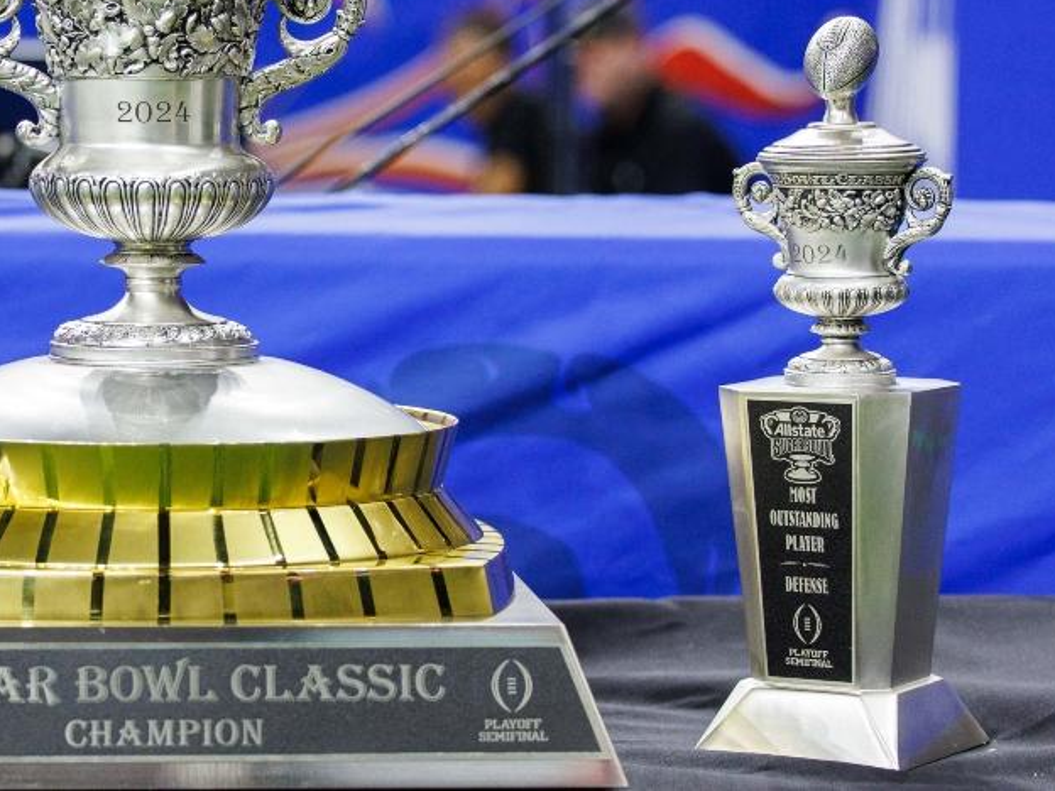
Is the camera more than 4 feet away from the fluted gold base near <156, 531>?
yes

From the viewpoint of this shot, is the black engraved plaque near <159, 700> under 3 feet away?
no

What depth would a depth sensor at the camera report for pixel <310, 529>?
6.5 feet

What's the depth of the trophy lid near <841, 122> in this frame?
7.0 feet

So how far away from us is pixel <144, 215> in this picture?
6.7 feet

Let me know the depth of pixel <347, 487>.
6.6 feet

